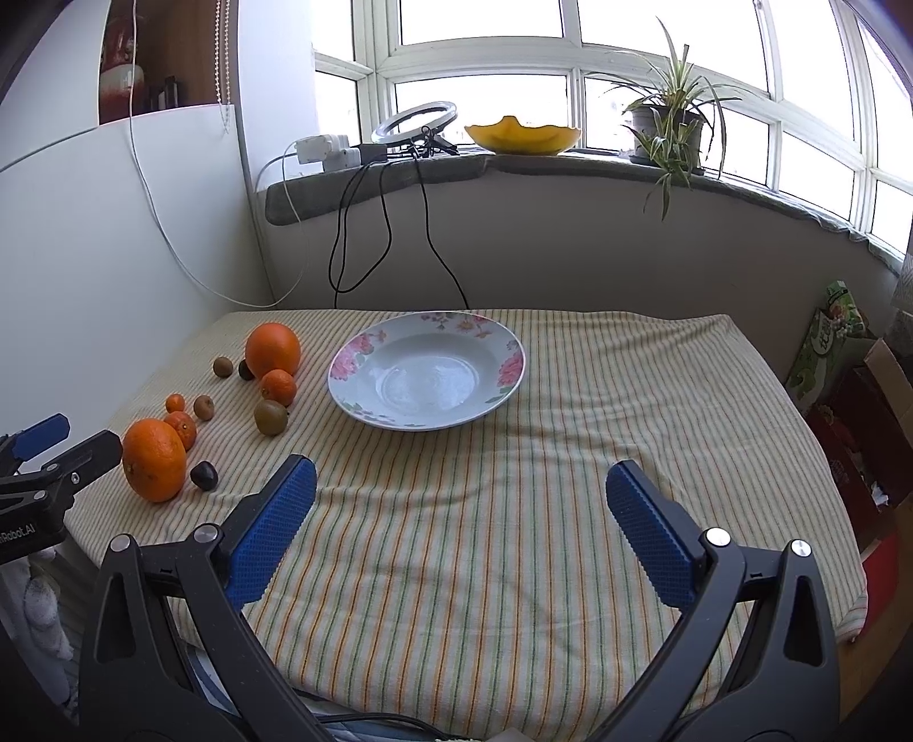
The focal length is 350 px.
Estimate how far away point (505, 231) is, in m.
0.517
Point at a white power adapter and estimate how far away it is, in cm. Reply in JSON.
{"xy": [320, 149], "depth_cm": 50.6}
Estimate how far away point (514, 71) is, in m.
0.901
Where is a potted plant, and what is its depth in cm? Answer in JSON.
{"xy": [668, 126], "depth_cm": 31.2}
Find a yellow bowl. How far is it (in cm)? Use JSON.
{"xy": [522, 137], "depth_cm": 43.5}
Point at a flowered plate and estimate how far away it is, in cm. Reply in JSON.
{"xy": [428, 371], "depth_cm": 33.9}
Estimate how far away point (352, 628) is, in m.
0.148
